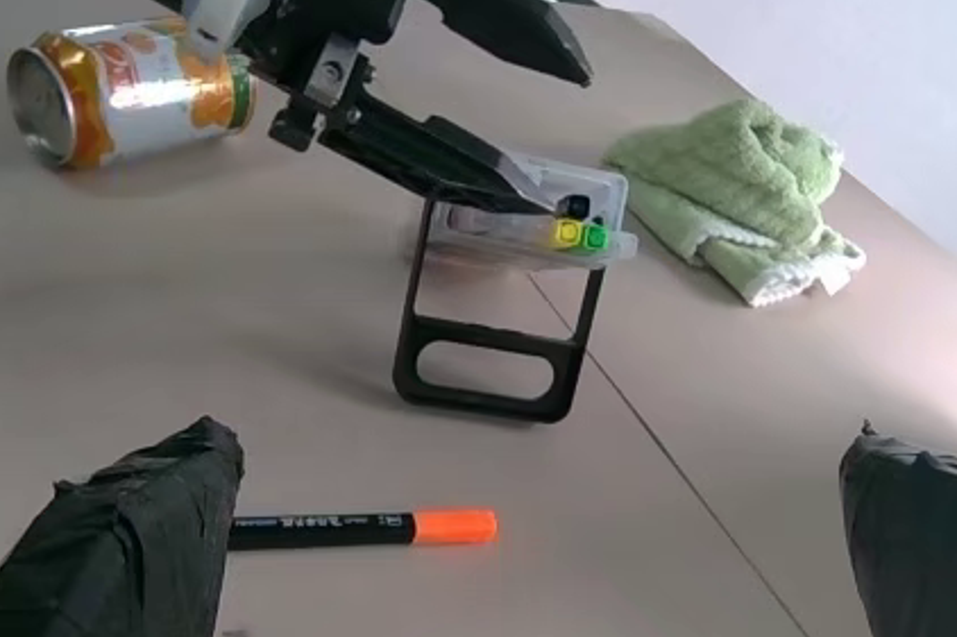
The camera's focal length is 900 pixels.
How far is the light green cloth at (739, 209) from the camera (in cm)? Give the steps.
True size ≈ 11.4 cm
Edge pixels: (709, 112), (769, 302)
Size in pixels = sqrt((769 - 709)^2 + (302 - 112)^2) = 199 px
Depth = focal length * true size / size in pixels = 900 * 11.4 / 199 = 51.6 cm
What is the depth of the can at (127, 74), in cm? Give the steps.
True size ≈ 5.5 cm
Edge pixels: (118, 26), (144, 153)
Size in pixels = sqrt((144 - 118)^2 + (153 - 26)^2) = 130 px
Depth = focal length * true size / size in pixels = 900 * 5.5 / 130 = 38.1 cm
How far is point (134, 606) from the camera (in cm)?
6.9
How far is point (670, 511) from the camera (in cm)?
34.6
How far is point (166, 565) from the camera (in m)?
0.076
